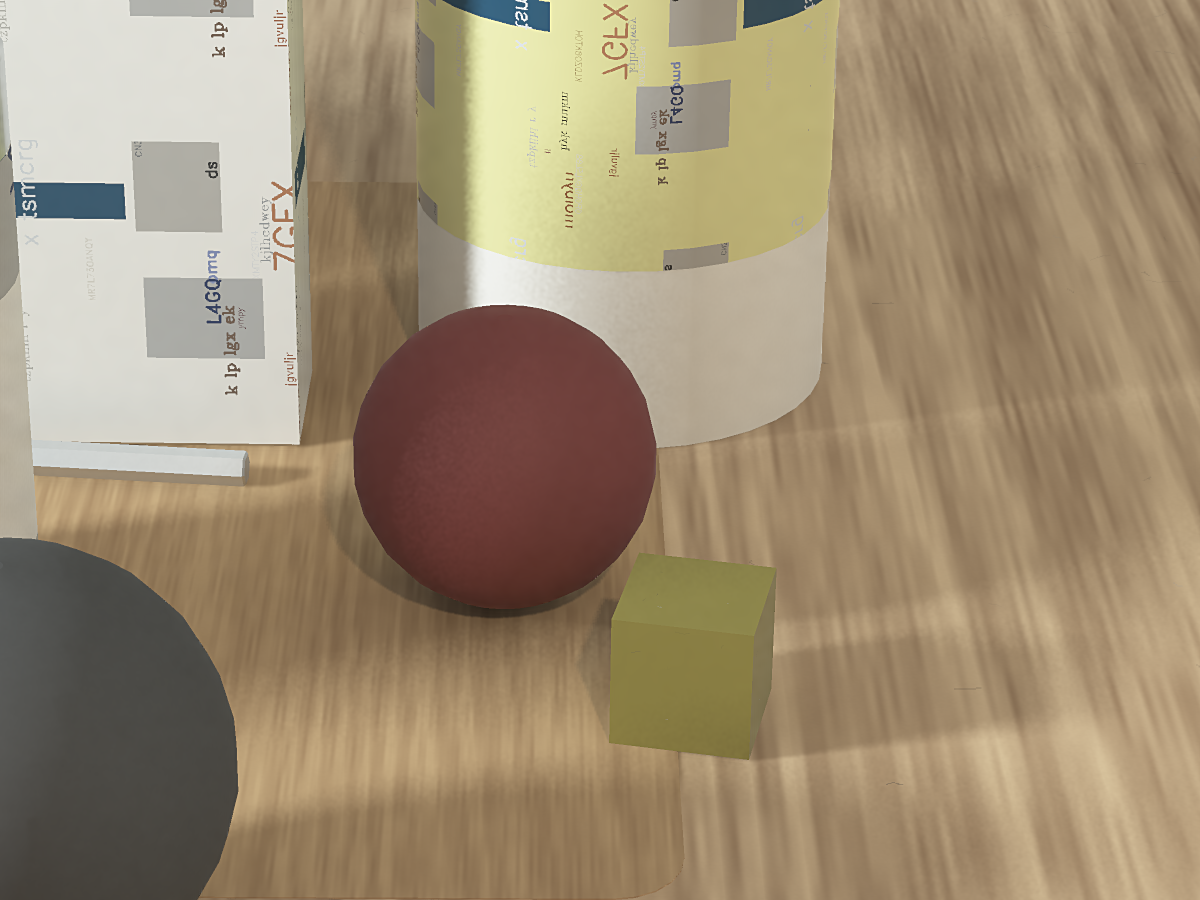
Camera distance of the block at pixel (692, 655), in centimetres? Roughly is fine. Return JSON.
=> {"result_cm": 58}
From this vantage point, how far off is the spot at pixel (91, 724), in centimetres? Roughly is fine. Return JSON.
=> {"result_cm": 48}
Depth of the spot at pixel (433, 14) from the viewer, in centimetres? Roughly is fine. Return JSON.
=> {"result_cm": 67}
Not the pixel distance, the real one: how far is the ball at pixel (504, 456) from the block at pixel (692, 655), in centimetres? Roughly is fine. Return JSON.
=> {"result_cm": 5}
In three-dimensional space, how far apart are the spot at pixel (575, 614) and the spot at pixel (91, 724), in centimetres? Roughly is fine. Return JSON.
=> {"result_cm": 16}
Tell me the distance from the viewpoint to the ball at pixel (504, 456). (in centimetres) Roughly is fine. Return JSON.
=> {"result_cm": 60}
